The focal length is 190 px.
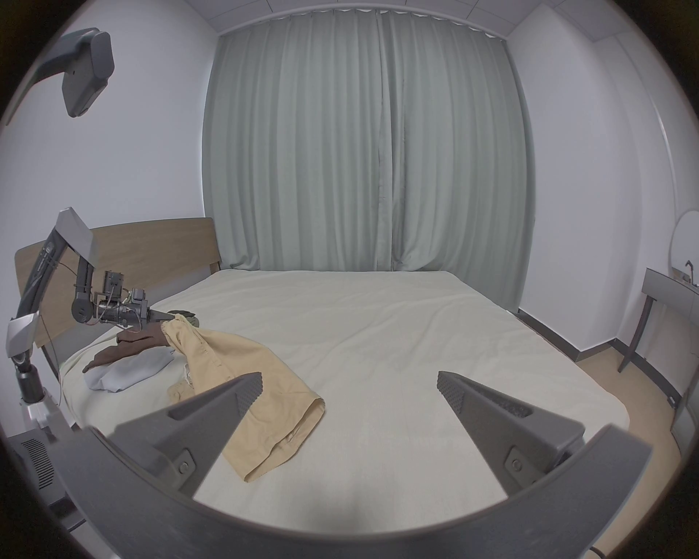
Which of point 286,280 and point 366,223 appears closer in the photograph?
point 286,280

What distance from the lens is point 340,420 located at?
0.331 m

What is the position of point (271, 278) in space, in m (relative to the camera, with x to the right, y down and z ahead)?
(-0.546, -0.009, 1.280)

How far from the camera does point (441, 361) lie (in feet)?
1.582

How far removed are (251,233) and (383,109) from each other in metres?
1.415

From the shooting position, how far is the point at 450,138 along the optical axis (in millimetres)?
1094

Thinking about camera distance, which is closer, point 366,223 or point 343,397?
point 343,397

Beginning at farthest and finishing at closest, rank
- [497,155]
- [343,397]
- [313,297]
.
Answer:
[497,155], [313,297], [343,397]

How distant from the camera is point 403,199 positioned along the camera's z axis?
132.2 centimetres

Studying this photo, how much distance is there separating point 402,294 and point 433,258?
59.5 centimetres

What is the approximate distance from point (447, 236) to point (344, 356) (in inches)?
49.69

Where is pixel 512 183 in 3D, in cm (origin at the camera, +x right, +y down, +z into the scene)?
(132.2, -77.7, 112.5)

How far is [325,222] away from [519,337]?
135.9 centimetres

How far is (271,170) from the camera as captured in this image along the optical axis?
1294 mm

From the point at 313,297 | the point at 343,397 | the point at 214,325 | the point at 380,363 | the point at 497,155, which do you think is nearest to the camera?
the point at 343,397

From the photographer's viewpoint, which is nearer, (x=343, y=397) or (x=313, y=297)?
(x=343, y=397)

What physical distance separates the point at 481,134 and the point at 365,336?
1.702 m

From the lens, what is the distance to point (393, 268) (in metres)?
1.474

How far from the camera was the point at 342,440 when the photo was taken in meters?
0.288

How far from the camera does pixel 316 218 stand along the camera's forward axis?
138.4 cm

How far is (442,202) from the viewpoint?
125.2cm

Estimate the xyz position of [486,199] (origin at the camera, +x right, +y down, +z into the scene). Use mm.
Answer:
(1077, -628, 1207)

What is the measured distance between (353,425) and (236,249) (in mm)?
1582
